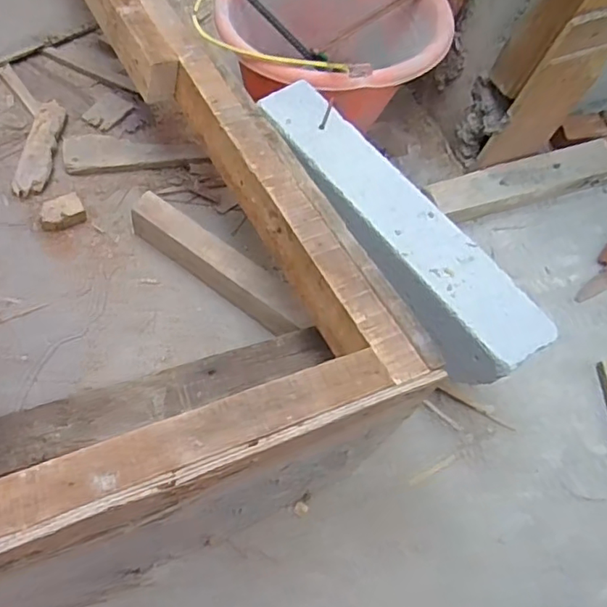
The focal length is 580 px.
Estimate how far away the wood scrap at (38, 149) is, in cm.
83.6
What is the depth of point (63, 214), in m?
0.771
